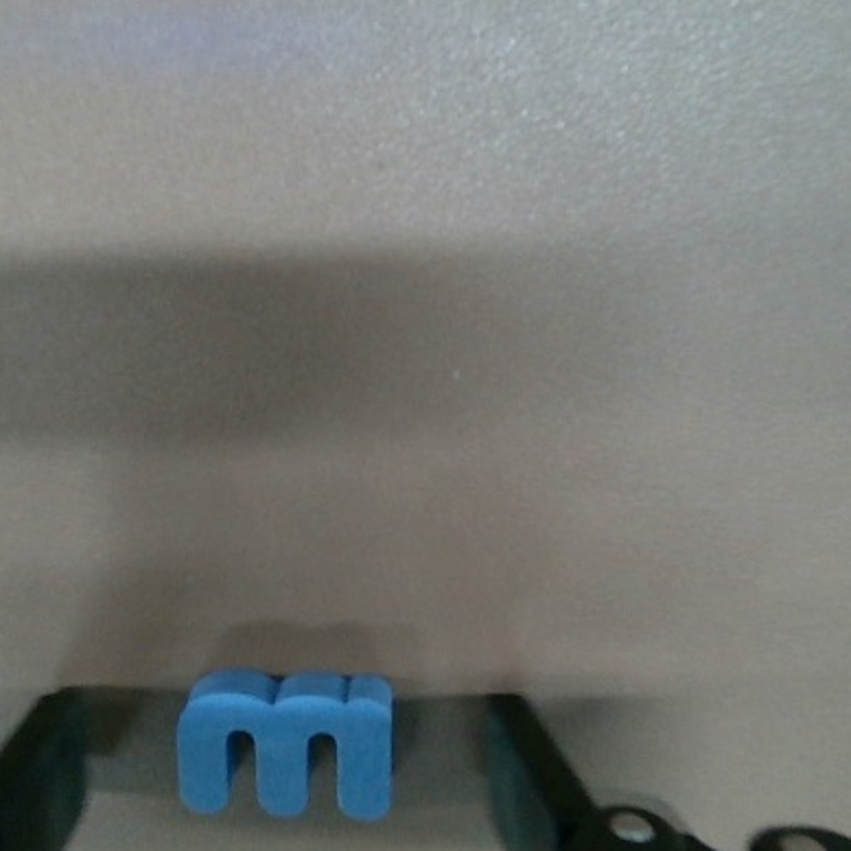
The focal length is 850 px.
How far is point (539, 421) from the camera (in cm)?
13.0
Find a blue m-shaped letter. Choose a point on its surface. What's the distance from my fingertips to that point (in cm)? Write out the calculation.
Where the fingertips would meet: pixel (286, 718), depth ≈ 16.4 cm
Blue m-shaped letter: pixel (281, 714), depth ≈ 13.3 cm
Ahead = object depth − fingertip depth = 13.3 − 16.4 = -3.1 cm
Right of the fingertips ≈ 0.1 cm
Down from the fingertips ≈ -1.2 cm
Straight-line distance = √(ahead² + right² + down²) = √((-3.1)² + 0.1² + (-1.2)²) = 3.3 cm
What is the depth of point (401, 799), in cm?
14.9
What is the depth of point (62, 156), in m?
0.124
